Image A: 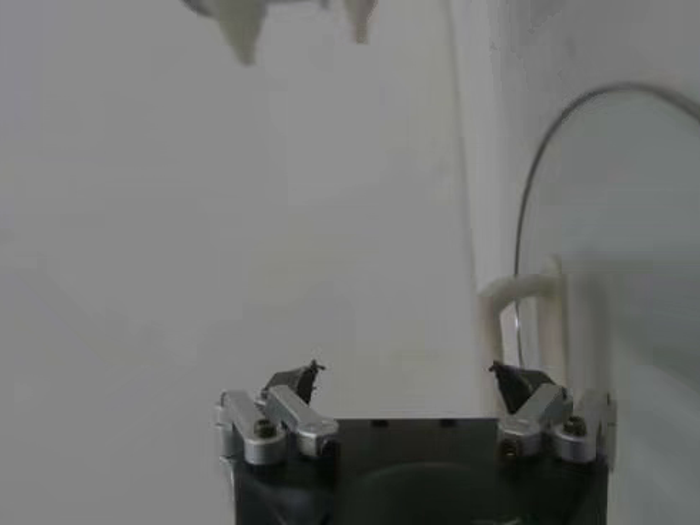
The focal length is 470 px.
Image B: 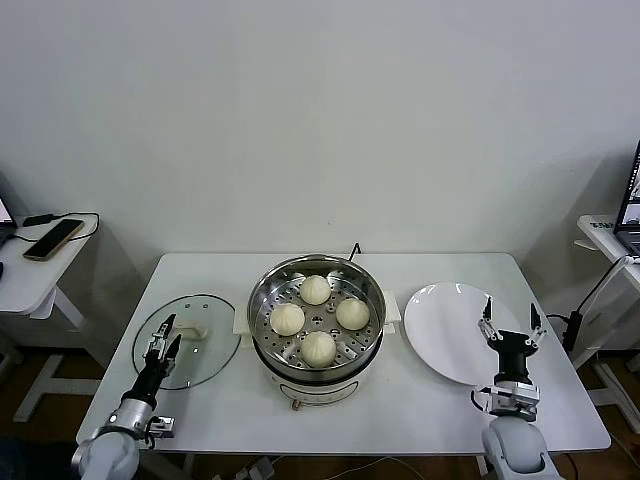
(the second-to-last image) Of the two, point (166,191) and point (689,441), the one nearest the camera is point (689,441).
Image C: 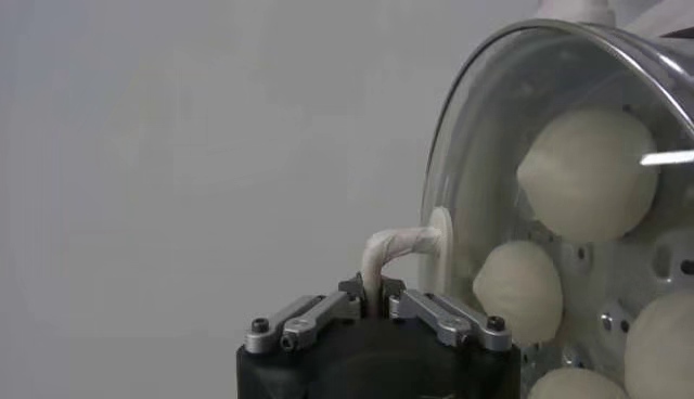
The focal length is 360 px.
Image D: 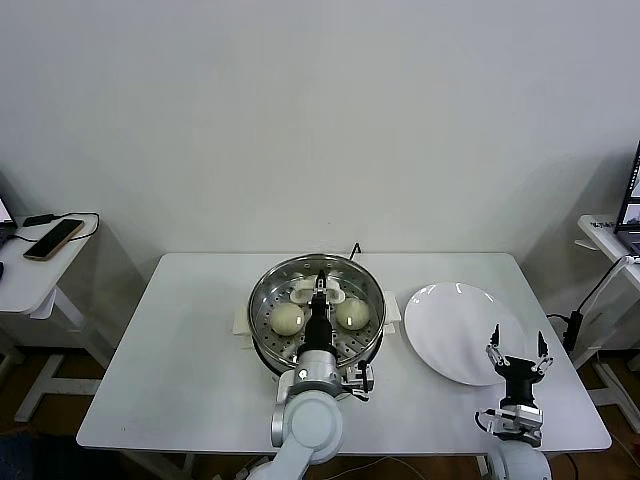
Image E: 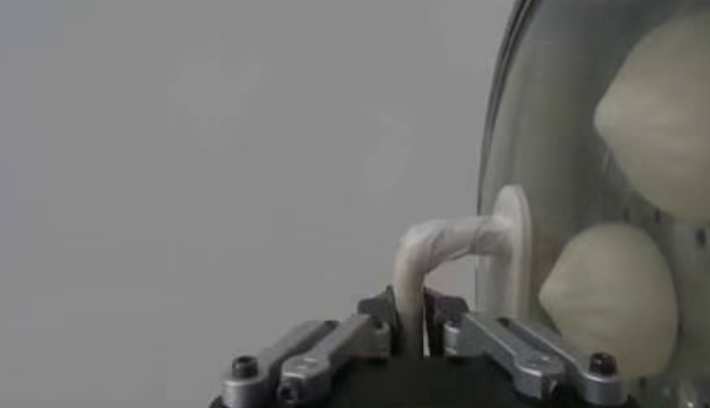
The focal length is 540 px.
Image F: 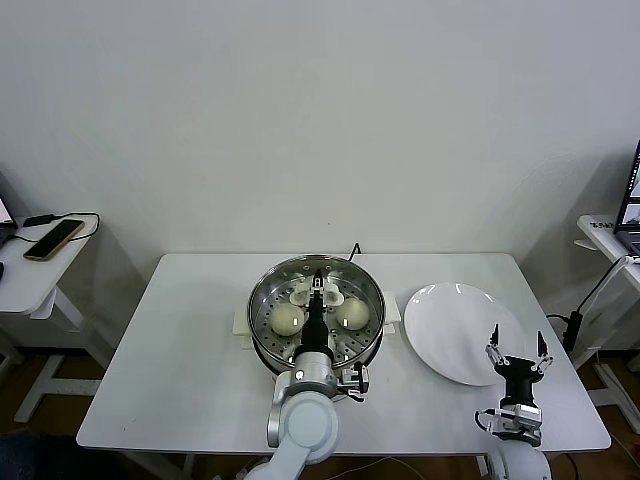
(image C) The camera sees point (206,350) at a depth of 0.55 m.
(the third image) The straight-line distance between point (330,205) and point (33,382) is 0.52 m.
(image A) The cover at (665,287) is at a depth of 0.21 m.
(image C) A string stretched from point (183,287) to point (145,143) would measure 0.22 m.
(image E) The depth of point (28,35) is 0.51 m.
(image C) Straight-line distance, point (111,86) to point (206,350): 0.42 m.
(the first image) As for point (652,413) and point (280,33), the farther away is point (280,33).
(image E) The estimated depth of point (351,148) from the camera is 0.54 m.
